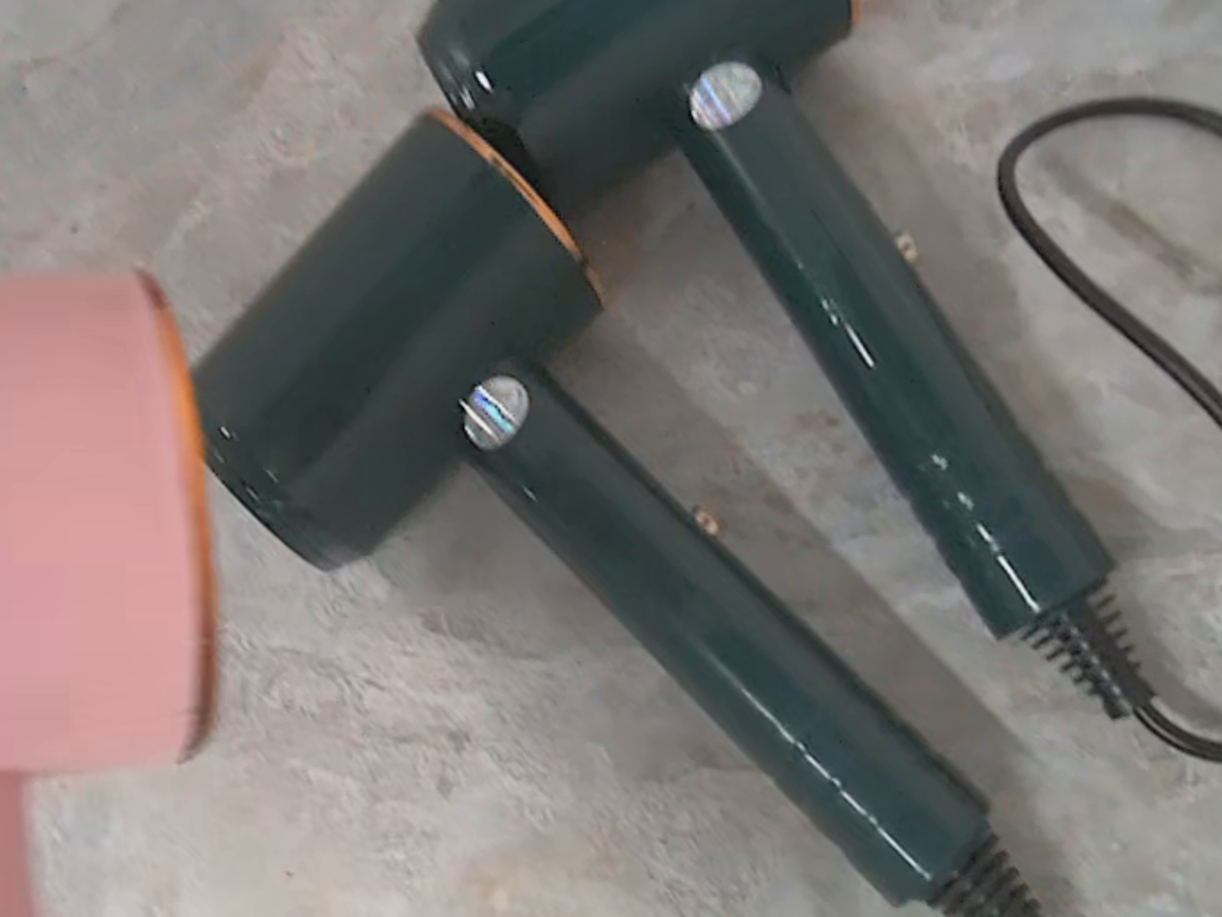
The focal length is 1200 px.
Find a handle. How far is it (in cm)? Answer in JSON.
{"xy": [735, 646], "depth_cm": 30.5}
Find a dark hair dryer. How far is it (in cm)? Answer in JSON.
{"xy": [615, 43], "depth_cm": 34.3}
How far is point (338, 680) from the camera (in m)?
0.377
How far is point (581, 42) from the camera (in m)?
0.343
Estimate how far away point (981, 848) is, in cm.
28.5
